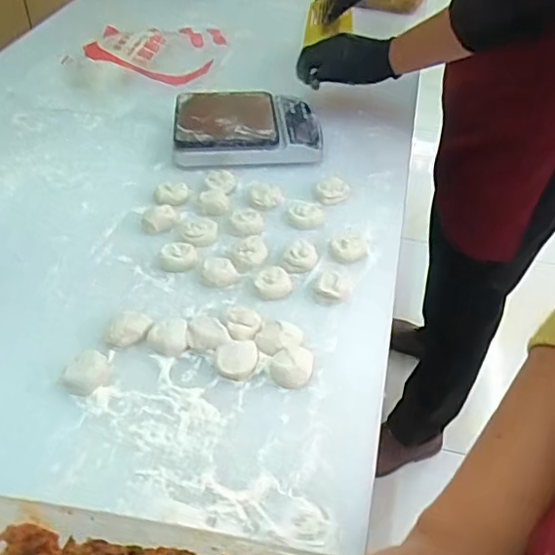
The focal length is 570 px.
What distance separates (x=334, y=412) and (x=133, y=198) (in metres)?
0.416

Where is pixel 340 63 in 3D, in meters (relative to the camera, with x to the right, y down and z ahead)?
(0.099, -0.332, 0.892)

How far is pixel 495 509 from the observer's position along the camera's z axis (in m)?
0.270

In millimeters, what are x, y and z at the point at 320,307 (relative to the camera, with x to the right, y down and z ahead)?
(48, 34, 633)

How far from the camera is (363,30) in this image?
3.844ft

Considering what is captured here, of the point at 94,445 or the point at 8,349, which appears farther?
the point at 8,349

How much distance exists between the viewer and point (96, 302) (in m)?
0.640

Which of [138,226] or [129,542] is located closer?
[129,542]

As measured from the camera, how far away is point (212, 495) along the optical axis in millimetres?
477

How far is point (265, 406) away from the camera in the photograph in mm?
542

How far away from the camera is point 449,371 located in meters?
1.224

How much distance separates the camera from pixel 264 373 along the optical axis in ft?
1.866

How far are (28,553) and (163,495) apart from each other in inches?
4.99

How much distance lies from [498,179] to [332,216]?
1.351 ft

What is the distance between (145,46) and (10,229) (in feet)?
1.670

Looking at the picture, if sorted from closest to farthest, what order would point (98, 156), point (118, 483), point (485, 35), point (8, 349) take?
point (118, 483) < point (8, 349) < point (485, 35) < point (98, 156)

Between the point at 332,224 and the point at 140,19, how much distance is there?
928 millimetres

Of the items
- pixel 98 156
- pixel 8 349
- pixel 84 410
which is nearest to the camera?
pixel 84 410

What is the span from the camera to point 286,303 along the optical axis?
24.93 inches

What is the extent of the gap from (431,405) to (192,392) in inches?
33.84

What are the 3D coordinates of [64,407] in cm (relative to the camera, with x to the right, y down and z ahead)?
(-20.2, 12.3, 54.0)

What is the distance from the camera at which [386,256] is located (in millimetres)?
699

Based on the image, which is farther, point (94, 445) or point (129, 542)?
point (94, 445)
